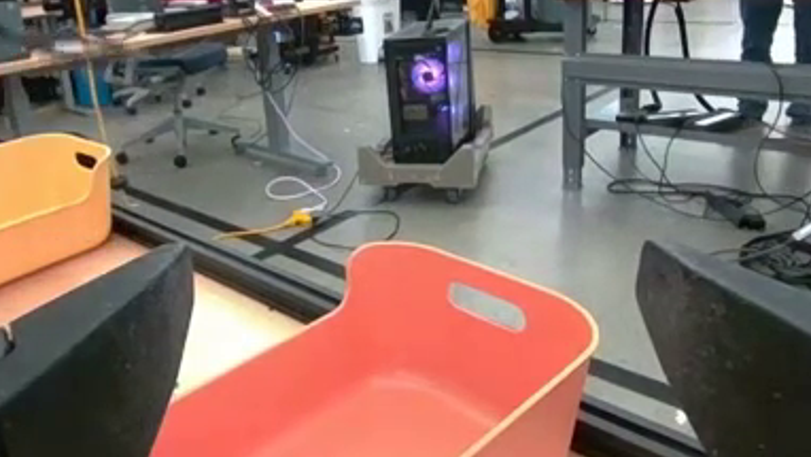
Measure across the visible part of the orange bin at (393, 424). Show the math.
Real size ≈ 16.4 cm
Edges: (202, 386), (582, 386)
Size in the image = 582 − 202 = 380 px
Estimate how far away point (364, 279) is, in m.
0.37
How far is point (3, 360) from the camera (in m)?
0.07
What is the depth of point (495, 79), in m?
4.09
